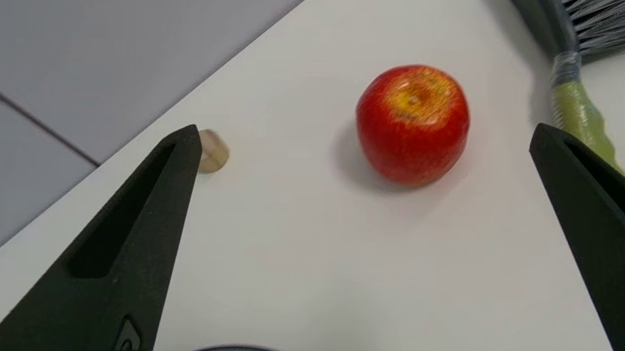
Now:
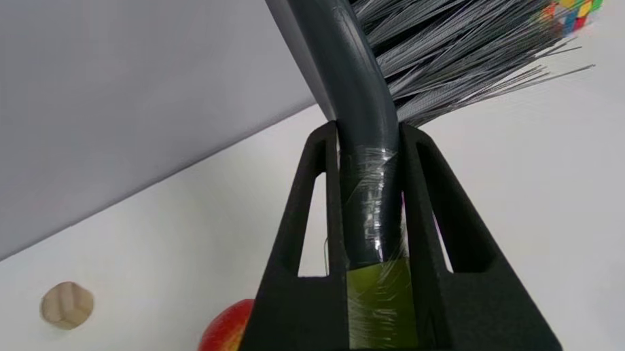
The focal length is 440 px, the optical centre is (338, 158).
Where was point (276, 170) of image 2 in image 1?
[351, 8]
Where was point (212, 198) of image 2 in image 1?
[298, 46]
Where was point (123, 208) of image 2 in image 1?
[216, 78]
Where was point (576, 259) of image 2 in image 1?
out of view
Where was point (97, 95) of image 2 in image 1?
out of view
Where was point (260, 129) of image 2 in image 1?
out of view
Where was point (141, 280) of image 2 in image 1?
[259, 124]
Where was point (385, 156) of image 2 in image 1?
moved
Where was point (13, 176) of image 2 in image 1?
[118, 45]
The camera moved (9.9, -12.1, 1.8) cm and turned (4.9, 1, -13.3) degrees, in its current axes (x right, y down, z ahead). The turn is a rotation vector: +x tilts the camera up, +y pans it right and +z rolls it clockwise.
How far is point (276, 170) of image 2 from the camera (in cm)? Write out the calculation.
Match in image 1: (351, 8)
Lens distortion: small
With the camera's turn undone = (351, 8) rotated by (-4.9, -1, 13.3) degrees = (372, 55)
Disparity in y = 55 - 170 = -115 px
Pixels from centre = 55 - 158 = -103 px
Depth = (focal length × move down - pixels from centre × move ahead) / disparity = (440 × (-12.1) - (-103) × 1.8) / (-115) = (-5324 - (-185.4)) / (-115) = -5138.6 / (-115) = 44.7 cm
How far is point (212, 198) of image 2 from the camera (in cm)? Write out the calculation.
Match in image 1: (298, 46)
Lens distortion: small
With the camera's turn undone = (298, 46) rotated by (-4.9, -1, 13.3) degrees = (313, 78)
Disparity in y = 78 - 198 = -120 px
Pixels from centre = 78 - 158 = -80 px
Depth = (focal length × move down - pixels from centre × move ahead) / disparity = (440 × (-12.1) - (-80) × 1.8) / (-120) = (-5324 - (-144)) / (-120) = -5180 / (-120) = 43.2 cm
